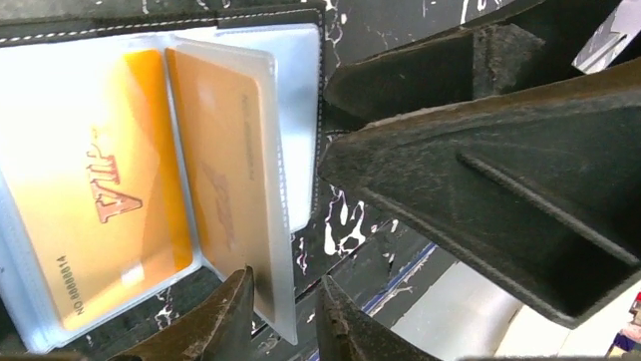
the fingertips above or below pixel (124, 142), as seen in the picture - below
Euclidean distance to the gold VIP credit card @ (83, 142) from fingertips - 0.076 m
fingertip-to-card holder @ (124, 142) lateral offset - left 0.050 m
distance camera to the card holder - 0.138 m
